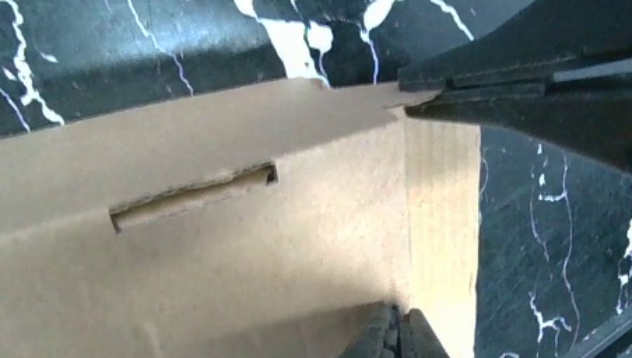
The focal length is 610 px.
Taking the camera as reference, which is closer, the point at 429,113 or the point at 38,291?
the point at 38,291

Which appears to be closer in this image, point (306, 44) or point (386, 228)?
point (386, 228)

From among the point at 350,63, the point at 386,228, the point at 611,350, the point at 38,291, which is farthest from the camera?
the point at 611,350

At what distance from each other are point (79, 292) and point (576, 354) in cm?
25.9

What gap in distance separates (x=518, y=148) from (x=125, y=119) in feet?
0.45

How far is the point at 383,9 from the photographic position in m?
0.18

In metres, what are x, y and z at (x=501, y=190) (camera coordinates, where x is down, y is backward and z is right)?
(0.004, -0.220, 0.069)

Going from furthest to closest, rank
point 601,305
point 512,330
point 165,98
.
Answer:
1. point 601,305
2. point 512,330
3. point 165,98

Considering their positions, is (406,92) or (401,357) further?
(406,92)

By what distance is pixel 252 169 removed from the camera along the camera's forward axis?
11.4 cm

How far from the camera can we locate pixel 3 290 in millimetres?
101

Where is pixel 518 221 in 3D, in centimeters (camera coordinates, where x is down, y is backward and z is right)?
(1.7, -23.0, 8.0)

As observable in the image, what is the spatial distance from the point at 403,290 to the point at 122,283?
0.204 feet

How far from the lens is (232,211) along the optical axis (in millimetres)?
114

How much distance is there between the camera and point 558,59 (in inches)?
4.22

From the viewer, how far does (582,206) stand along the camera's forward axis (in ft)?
0.81

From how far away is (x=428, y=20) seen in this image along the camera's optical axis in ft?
0.60

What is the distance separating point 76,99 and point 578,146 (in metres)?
0.11

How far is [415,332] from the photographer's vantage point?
0.373 feet

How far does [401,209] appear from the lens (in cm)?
13.3

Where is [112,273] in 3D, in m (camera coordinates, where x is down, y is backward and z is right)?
(0.016, -0.108, -0.034)

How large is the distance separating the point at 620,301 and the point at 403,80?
0.20m

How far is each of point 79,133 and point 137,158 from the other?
0.03 m
